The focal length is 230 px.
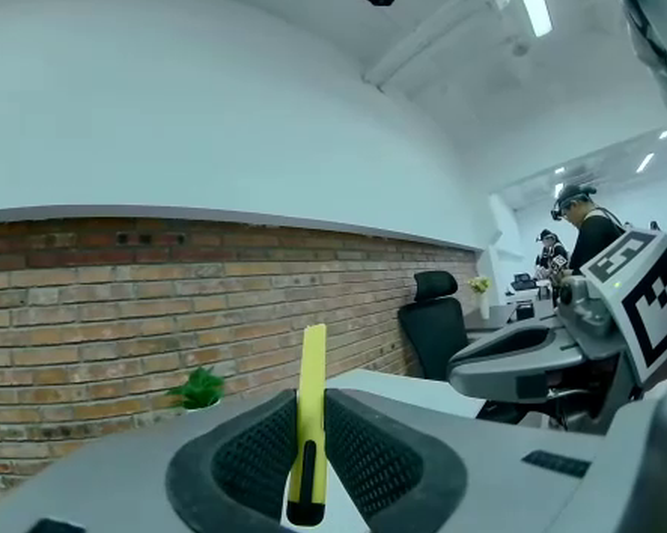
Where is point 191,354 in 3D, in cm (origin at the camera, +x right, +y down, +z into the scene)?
(-46.6, 29.1, 63.3)

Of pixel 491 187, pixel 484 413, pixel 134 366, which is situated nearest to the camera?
pixel 134 366

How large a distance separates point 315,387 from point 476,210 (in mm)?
3726

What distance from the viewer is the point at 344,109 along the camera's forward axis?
133.4 cm

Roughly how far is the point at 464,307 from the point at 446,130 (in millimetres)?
2800

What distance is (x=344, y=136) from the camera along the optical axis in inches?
48.65

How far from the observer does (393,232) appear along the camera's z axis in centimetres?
135.5

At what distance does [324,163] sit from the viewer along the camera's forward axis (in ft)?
3.473

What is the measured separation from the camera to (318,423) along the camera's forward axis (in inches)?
3.80

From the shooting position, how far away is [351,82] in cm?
155.1

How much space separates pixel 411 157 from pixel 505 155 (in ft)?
7.463

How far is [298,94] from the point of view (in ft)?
3.543

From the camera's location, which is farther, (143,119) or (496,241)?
(496,241)

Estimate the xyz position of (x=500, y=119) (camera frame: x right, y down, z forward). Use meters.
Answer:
(2.658, -2.322, 2.834)

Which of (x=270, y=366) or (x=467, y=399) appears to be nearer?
(x=467, y=399)

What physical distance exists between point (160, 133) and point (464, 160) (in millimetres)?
3907

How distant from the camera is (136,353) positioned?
523 mm

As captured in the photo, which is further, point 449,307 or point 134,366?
point 449,307

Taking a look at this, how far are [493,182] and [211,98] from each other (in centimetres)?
364.7

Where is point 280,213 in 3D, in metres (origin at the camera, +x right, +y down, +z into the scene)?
(-0.197, -0.205, 0.830)

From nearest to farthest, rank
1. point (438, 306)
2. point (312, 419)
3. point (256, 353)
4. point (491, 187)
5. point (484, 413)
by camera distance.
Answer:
point (312, 419), point (256, 353), point (484, 413), point (438, 306), point (491, 187)

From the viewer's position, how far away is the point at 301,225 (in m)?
0.969

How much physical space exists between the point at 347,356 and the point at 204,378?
68.4 cm
